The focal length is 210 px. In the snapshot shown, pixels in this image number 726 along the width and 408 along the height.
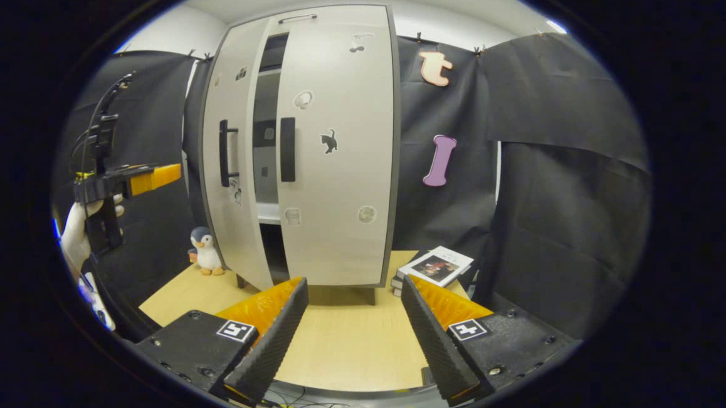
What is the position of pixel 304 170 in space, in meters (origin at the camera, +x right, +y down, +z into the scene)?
(-0.122, -0.079, 0.402)

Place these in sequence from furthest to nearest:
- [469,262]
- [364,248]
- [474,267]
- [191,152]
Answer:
1. [474,267]
2. [191,152]
3. [469,262]
4. [364,248]

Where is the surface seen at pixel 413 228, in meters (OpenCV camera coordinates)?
(0.273, 0.149, 1.055)

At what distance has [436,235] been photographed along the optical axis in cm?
106.7

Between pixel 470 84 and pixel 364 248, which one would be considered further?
pixel 470 84

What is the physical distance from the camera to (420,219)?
1.04 m

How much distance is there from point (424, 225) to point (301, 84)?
3.107 feet

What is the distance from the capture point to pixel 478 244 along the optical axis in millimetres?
1055

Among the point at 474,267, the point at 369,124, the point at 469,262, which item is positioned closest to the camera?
the point at 369,124

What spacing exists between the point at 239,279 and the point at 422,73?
53.26 inches

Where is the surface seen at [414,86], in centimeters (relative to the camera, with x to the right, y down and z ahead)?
(26.8, -65.8, 82.0)

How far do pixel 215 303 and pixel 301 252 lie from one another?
446 millimetres

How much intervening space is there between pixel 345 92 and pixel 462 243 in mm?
1085

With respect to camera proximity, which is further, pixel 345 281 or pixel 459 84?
pixel 459 84

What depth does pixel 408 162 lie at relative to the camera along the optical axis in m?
0.94

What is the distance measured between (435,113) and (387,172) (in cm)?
69.5

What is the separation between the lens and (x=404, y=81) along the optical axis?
0.81m

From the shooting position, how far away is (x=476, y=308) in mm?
85

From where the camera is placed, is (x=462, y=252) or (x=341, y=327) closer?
(x=341, y=327)

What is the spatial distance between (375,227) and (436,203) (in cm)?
64.8

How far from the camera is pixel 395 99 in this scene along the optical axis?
383 mm

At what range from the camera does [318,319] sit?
0.51 m

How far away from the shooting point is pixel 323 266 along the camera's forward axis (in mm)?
495
